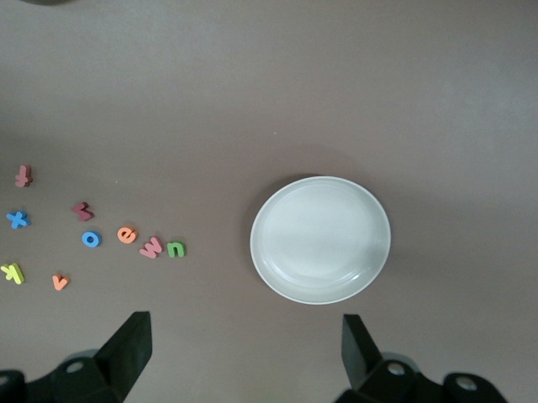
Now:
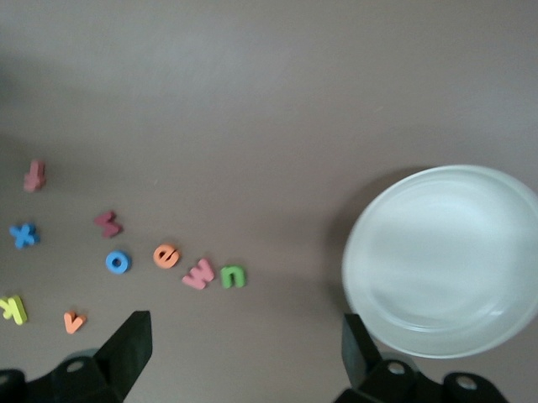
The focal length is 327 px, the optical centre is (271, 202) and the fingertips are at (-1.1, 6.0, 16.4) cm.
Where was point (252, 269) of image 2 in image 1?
[190, 244]
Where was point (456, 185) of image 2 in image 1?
[329, 187]
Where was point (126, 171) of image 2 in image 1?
[94, 173]
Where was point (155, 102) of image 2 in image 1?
[112, 122]
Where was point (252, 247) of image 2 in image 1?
[189, 228]
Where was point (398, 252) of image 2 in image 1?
[290, 233]
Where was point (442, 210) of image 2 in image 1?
[321, 204]
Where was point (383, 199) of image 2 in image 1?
[277, 197]
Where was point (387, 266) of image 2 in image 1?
[283, 243]
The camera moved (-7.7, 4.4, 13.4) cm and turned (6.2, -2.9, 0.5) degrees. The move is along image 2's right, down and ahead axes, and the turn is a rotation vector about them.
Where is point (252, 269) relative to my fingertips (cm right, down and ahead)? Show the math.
Same point in image 1: (190, 244)
Lens distortion: small
Corrected for the turn = (190, 244) rotated by (-6.2, 2.9, -0.5) degrees = (206, 281)
Shift in x = 206 − 252 = -46 px
Pixels from centre = 206 − 271 = -65 px
Depth = (focal length × move right − pixels from centre × move ahead) ÷ shift = (327 × (-7.7) − (-65) × 13.4) ÷ (-46) = (-2517.9 − (-871)) ÷ (-46) = -1646.9 ÷ (-46) = 35.8 cm
Right of the camera = (x − centre x) × depth ÷ focal length = (252 − 271) × 35.8 ÷ 327 = -2.1 cm
Down from the camera = (y − centre y) × depth ÷ focal length = (269 − 202) × 35.8 ÷ 327 = 7.3 cm
Offset = (right, down, depth) − fingertips = (-2.1, 7.3, 35.8) − (-1.1, 6.0, 16.4) = (-1.0, 1.3, 19.4) cm
Between the fingers? no
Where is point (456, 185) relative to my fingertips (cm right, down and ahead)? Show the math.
Same point in image 1: (329, 187)
Lens distortion: small
Corrected for the turn = (329, 187) rotated by (-6.2, 2.9, -0.5) degrees = (346, 222)
Shift in x = 346 − 456 = -110 px
Pixels from centre = 346 − 271 = 75 px
Depth = (focal length × move right − pixels from centre × move ahead) ÷ shift = (327 × (-7.7) − 75 × 13.4) ÷ (-110) = (-2517.9 − 1005) ÷ (-110) = -3522.9 ÷ (-110) = 32.0 cm
Right of the camera ≈ 18.4 cm
Down from the camera ≈ -1.8 cm
Offset = (right, down, depth) − fingertips = (18.4, -1.8, 32.0) − (-1.1, 6.0, 16.4) = (19.5, -7.8, 15.6) cm
Between the fingers? no
